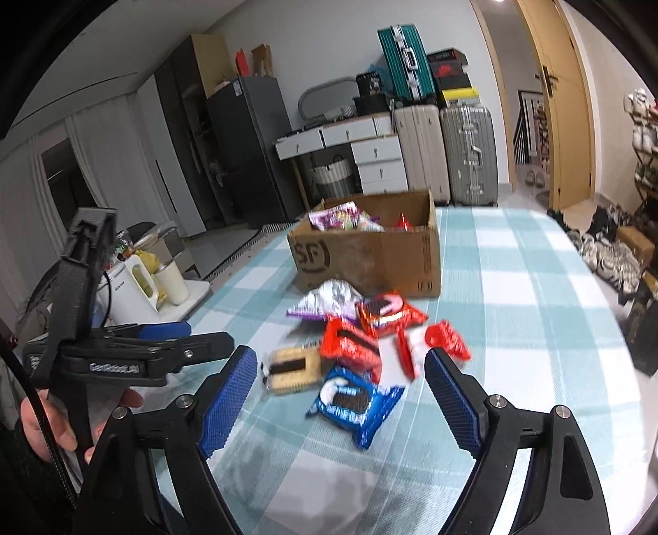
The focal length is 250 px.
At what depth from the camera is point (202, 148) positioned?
226.0 cm

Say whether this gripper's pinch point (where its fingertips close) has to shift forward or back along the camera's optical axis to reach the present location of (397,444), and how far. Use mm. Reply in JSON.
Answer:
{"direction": "forward", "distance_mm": 56}

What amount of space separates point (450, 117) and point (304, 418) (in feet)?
6.23

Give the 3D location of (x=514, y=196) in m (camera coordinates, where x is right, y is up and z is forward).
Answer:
(1.585, 0.812, 1.791)

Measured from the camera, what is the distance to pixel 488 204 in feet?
5.33

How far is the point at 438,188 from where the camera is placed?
5.709 ft

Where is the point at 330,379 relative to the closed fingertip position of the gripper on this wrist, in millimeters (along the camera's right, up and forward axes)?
(-10, -53, 100)

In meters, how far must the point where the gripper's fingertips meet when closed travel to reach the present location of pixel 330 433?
0.13

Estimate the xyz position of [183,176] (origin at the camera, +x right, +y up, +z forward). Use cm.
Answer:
(-201.0, 140.0, 255.1)

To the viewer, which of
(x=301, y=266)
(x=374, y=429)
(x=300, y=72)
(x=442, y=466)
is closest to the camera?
(x=442, y=466)

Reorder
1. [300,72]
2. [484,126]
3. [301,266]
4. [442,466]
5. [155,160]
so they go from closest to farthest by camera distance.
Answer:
[442,466]
[301,266]
[484,126]
[300,72]
[155,160]

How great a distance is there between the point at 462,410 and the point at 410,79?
2034 mm

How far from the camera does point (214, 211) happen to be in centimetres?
278.5

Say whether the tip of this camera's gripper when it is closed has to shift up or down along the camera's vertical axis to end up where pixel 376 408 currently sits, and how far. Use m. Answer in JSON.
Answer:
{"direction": "down", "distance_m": 0.072}

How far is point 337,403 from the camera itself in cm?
21.0

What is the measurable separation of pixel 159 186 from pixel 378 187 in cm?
303.8

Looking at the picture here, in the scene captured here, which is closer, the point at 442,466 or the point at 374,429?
the point at 442,466

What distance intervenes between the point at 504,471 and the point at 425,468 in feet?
0.52

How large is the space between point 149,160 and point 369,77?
10.177 feet

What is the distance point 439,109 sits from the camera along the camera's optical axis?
1415mm

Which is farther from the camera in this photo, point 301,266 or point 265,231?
point 265,231

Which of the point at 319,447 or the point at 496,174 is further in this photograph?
the point at 496,174

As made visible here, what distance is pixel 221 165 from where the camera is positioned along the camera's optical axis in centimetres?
233.1

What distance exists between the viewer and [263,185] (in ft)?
7.34

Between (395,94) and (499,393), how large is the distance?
2.04 metres

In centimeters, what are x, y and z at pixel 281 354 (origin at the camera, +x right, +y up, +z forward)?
(-6.6, -7.7, 27.3)

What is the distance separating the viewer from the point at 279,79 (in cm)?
194.5
